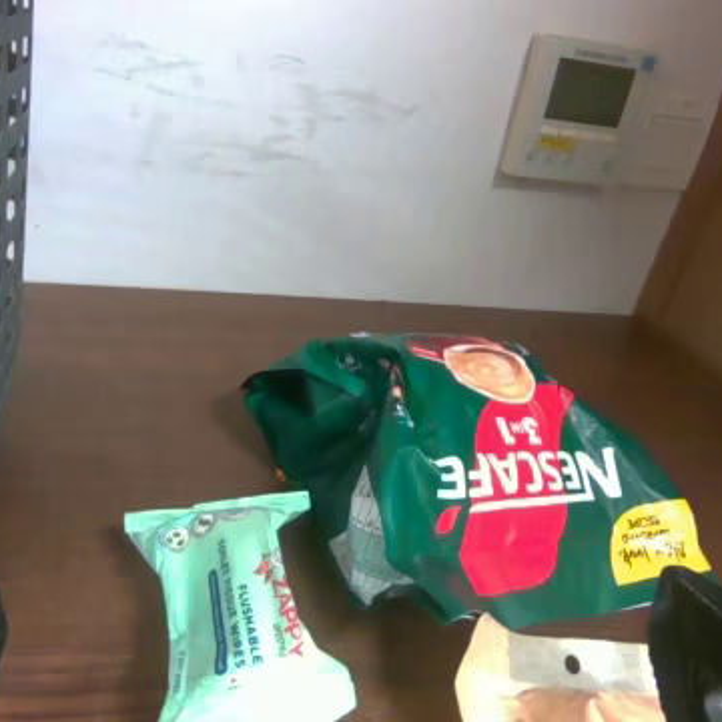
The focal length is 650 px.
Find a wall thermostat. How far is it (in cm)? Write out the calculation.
Location: (584, 105)
Edge pixels: (596, 183), (615, 46)
Apparent size = sqrt((615 - 596)**2 + (183 - 46)**2) = 138 px
Actual size ~ 12.3 cm
Depth = focal length * actual size / apparent size = 650 * 12.3 / 138 = 57.9 cm
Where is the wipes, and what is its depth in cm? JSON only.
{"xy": [237, 614], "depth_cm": 24.5}
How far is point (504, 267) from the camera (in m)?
0.675
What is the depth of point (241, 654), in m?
0.233
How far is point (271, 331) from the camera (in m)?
0.569
